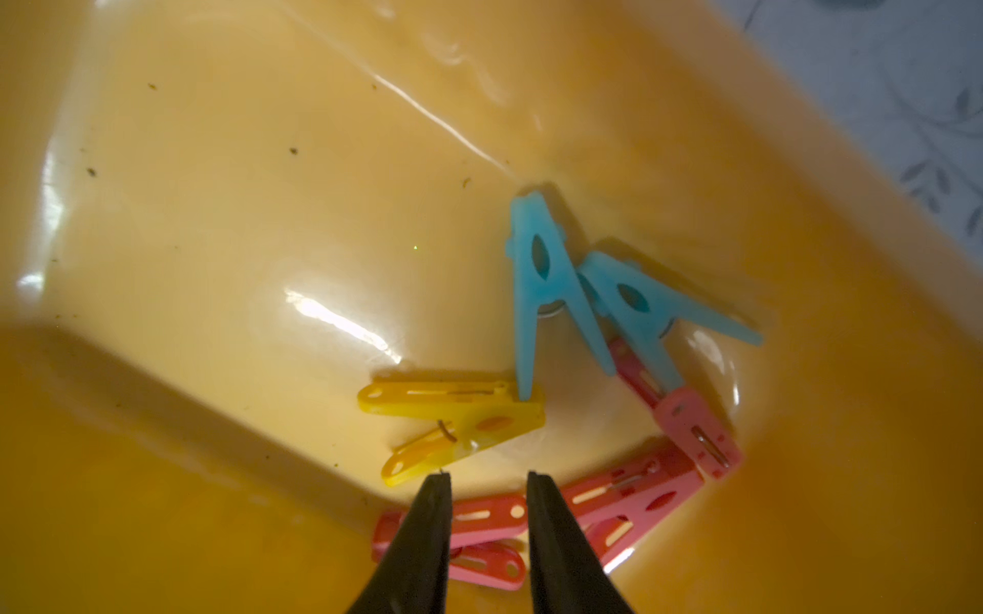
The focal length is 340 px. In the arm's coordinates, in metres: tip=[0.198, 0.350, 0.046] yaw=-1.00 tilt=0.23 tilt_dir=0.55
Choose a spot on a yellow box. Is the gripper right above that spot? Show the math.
Yellow box: at (213, 213)
Going straight down, the gripper lands at: (489, 459)
Offset right in the picture ≈ -0.081 m
Offset up in the picture ≈ 0.071 m
Picture right, in the arm's axes = (cos(yaw), sin(yaw)) = (cos(-1.00), sin(-1.00)) = (0.540, -0.841)
Picture up, in the arm's axes = (-sin(yaw), cos(yaw)) = (0.841, 0.540)
Move = offset right × picture right + offset up × picture up = -0.081 × (0.540, -0.841) + 0.071 × (0.841, 0.540) = (0.016, 0.106) m
Target = tip + move = (0.198, 0.350) + (0.016, 0.106) = (0.214, 0.456) m
Distance to move = √(0.016² + 0.106²) = 0.107 m
Lined up (within 0.02 m)? 0.107 ≥ 0.02, so no
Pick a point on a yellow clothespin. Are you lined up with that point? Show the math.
Yellow clothespin: at (457, 419)
Going straight down, the gripper lands at: (489, 459)
Offset right in the picture ≈ -0.010 m
Offset up in the picture ≈ 0.014 m
Picture right, in the arm's axes = (cos(yaw), sin(yaw)) = (cos(-1.00), sin(-1.00)) = (0.540, -0.841)
Picture up, in the arm's axes = (-sin(yaw), cos(yaw)) = (0.841, 0.540)
Move = offset right × picture right + offset up × picture up = -0.010 × (0.540, -0.841) + 0.014 × (0.841, 0.540) = (0.006, 0.016) m
Target = tip + move = (0.198, 0.350) + (0.006, 0.016) = (0.204, 0.366) m
Distance to move = √(0.006² + 0.016²) = 0.017 m
Lined up (within 0.02 m)? 0.017 < 0.02, so yes
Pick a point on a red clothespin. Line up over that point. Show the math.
Red clothespin: at (490, 519)
Going straight down, the gripper lands at: (489, 459)
Offset right in the picture ≈ 0.000 m
Offset up in the picture ≈ -0.027 m
Picture right, in the arm's axes = (cos(yaw), sin(yaw)) = (cos(-1.00), sin(-1.00)) = (0.540, -0.841)
Picture up, in the arm's axes = (-sin(yaw), cos(yaw)) = (0.841, 0.540)
Move = offset right × picture right + offset up × picture up = 0.000 × (0.540, -0.841) + (-0.027) × (0.841, 0.540) = (-0.023, -0.015) m
Target = tip + move = (0.198, 0.350) + (-0.023, -0.015) = (0.175, 0.335) m
Distance to move = √((-0.023)² + (-0.015)²) = 0.027 m
Lined up before moving (within 0.02 m)? 0.027 ≥ 0.02, so no
